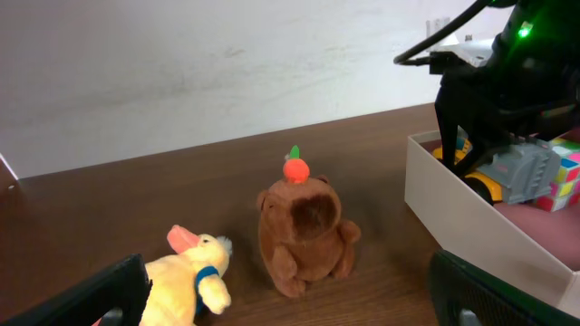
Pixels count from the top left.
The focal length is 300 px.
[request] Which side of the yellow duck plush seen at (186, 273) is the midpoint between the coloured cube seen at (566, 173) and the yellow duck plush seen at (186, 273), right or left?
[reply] Right.
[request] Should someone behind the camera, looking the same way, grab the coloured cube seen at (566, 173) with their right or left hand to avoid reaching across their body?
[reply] Right.
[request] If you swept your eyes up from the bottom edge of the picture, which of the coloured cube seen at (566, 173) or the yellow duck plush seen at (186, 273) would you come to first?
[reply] The yellow duck plush.
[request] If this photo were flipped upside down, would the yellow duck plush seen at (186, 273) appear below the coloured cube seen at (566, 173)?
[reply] No.
